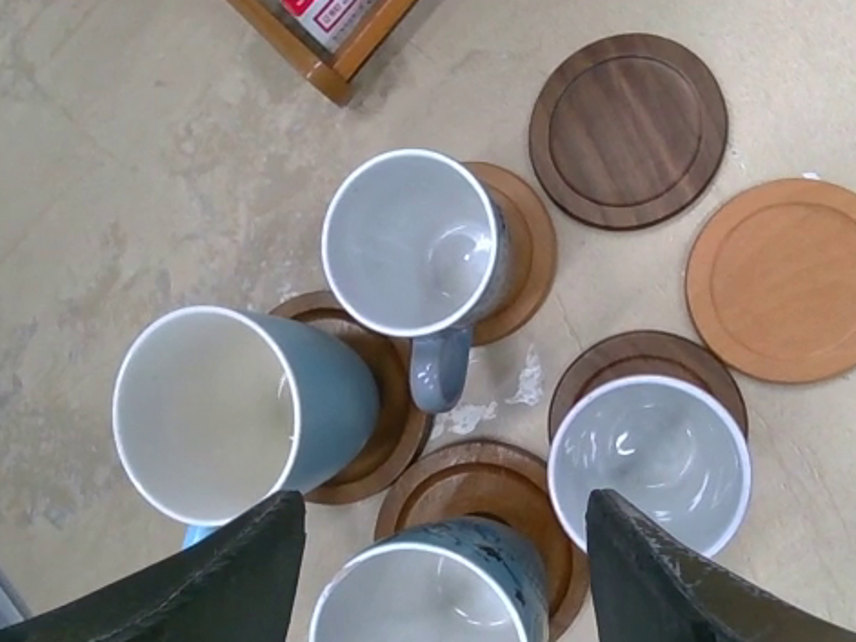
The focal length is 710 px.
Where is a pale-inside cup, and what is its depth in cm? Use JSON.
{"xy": [206, 417], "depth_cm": 31.6}
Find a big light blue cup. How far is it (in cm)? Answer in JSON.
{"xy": [428, 633], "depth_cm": 31.9}
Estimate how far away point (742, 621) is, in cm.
7.9
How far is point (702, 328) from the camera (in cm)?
31.8
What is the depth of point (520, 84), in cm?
34.2
